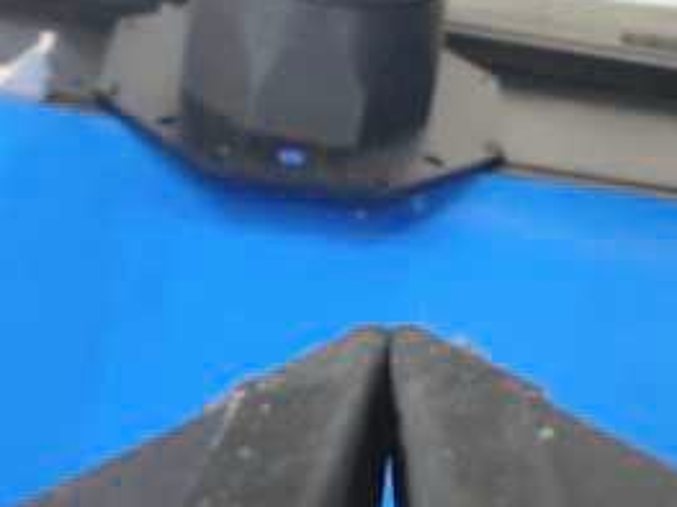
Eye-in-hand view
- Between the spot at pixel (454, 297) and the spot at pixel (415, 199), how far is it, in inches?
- 3.5in.
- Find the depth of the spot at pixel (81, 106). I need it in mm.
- 875mm.
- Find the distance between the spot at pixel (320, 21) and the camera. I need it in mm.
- 760mm.
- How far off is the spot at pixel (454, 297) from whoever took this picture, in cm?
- 74.5cm.
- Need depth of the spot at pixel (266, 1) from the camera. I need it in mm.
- 759mm.
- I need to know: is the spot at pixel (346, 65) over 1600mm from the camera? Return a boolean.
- False
